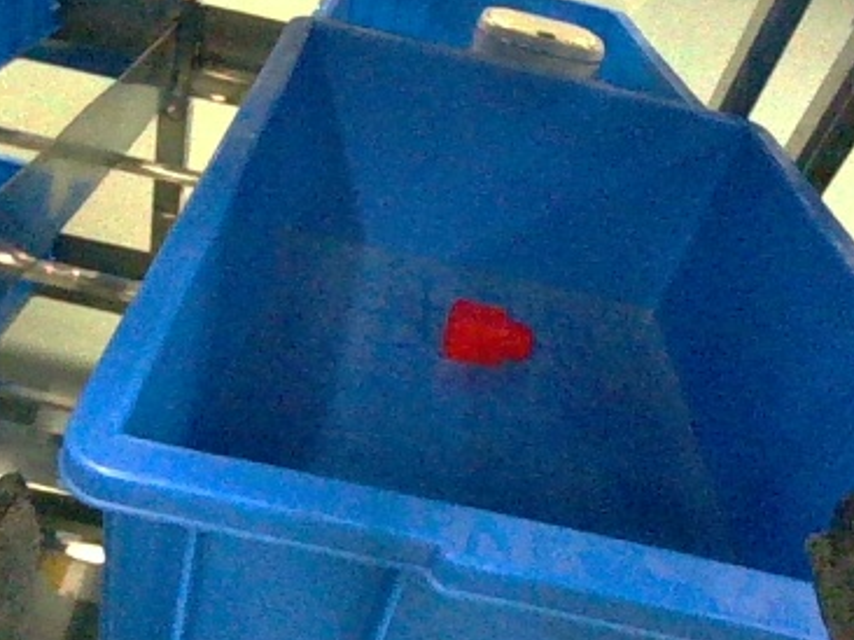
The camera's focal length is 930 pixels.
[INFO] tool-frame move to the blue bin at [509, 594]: 37 millimeters right; 137 millimeters down; 112 millimeters forward
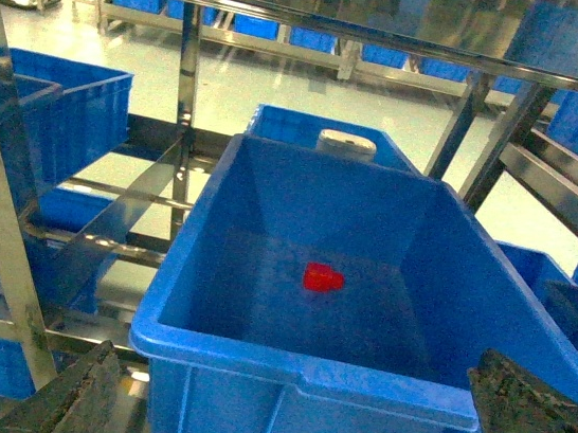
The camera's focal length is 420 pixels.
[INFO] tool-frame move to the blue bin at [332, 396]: 37 millimeters right; 137 millimeters down; 111 millimeters forward
